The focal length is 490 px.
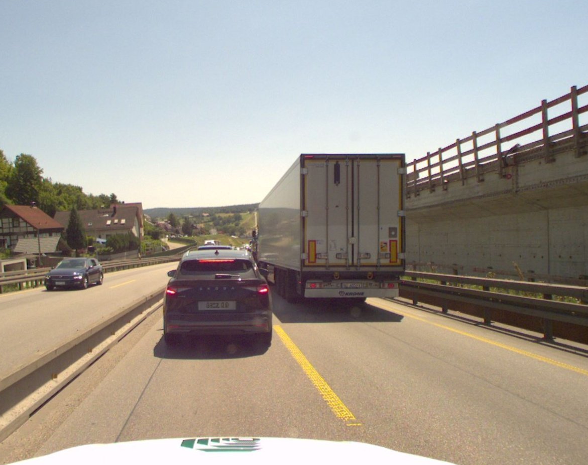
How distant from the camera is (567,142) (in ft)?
46.3

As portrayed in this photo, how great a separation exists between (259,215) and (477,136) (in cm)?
1115

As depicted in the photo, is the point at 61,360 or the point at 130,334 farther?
the point at 130,334

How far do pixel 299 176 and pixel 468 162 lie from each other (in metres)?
8.72

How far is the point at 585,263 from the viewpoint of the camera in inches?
595

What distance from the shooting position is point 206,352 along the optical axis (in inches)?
287

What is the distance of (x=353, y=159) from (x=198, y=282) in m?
8.43

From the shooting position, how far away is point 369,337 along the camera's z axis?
8.91 metres

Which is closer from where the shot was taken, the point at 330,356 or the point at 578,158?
the point at 330,356

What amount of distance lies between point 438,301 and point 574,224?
4259mm

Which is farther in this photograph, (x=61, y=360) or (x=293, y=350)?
(x=293, y=350)

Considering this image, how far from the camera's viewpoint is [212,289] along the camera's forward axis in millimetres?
7207

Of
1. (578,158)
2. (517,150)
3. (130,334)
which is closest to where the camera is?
(130,334)

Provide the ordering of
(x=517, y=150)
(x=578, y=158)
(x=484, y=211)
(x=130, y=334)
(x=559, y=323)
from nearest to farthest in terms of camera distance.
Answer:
(x=130, y=334)
(x=559, y=323)
(x=578, y=158)
(x=517, y=150)
(x=484, y=211)

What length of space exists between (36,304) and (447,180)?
16.0m

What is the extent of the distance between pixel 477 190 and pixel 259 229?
11.9m

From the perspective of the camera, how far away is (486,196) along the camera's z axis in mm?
18058

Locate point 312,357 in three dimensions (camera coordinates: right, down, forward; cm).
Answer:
(21, 178, 709)

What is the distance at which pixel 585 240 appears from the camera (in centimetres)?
1510

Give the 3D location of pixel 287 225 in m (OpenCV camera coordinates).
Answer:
(-0.28, -0.19, 14.68)

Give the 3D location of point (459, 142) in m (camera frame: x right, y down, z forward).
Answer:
(5.80, -3.19, 19.13)

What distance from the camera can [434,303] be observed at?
1594 centimetres

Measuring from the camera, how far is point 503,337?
30.3ft
